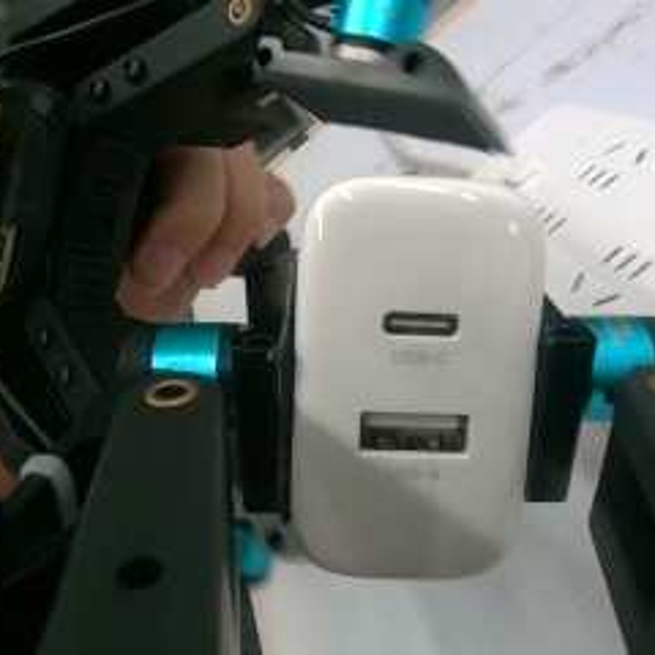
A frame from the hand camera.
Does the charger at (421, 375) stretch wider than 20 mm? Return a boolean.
True
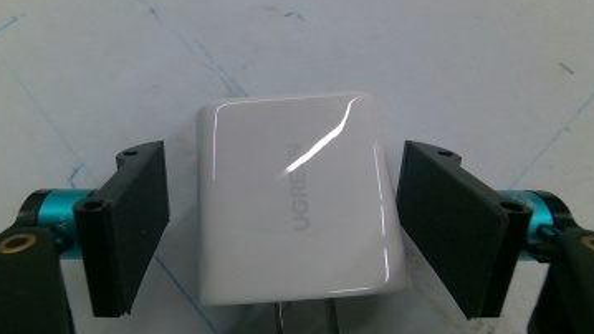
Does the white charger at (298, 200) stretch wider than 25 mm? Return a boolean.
True
